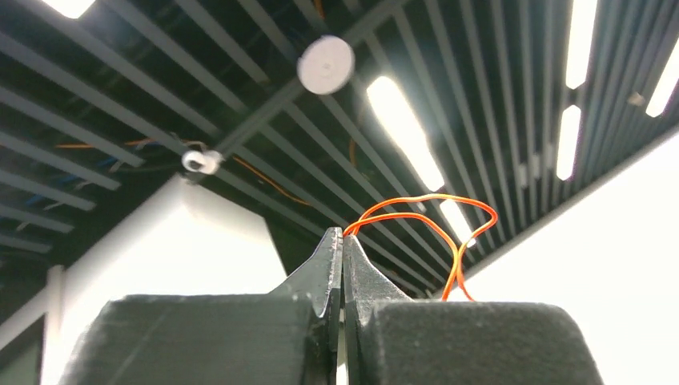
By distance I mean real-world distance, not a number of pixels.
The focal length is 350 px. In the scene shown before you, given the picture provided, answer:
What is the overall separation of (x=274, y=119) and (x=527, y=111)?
1.896 meters

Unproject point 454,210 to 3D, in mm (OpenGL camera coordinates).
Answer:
(988, -132, -3139)

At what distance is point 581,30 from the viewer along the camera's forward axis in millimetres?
2151

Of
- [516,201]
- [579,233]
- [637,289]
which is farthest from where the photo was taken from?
[516,201]

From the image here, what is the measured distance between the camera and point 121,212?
1.583 metres

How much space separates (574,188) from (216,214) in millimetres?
4226

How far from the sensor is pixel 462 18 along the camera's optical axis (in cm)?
168.2

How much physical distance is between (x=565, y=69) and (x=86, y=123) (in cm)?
281.5

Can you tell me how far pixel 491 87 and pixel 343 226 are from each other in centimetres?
136.1

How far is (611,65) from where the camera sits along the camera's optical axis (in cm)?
263.7

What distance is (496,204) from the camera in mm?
3581

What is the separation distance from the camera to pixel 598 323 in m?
0.572

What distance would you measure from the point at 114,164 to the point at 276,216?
0.981 metres

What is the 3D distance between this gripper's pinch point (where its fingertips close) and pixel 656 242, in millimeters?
683

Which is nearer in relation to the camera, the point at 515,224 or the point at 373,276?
the point at 373,276

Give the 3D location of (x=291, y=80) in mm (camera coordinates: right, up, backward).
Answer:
(-222, 468, -1402)

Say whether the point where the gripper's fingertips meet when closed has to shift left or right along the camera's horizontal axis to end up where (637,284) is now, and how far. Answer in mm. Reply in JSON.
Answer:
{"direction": "right", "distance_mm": 487}

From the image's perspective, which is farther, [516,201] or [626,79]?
[516,201]

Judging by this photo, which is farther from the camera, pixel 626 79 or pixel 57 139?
pixel 626 79

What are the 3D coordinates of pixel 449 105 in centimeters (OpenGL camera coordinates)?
(63.6, 55.3, -211.0)

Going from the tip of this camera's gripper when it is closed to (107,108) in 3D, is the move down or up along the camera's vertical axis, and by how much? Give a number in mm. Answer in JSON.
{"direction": "up", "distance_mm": 324}

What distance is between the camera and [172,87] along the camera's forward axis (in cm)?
133.3

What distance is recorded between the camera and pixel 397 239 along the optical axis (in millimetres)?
3061

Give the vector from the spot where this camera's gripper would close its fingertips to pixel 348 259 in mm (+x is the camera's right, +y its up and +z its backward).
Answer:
(2, -2, 39)

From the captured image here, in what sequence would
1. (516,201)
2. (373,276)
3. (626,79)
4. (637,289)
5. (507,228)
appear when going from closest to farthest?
(373,276) → (637,289) → (626,79) → (516,201) → (507,228)

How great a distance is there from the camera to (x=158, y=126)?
1.358 meters

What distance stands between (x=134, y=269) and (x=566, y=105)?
10.274 feet
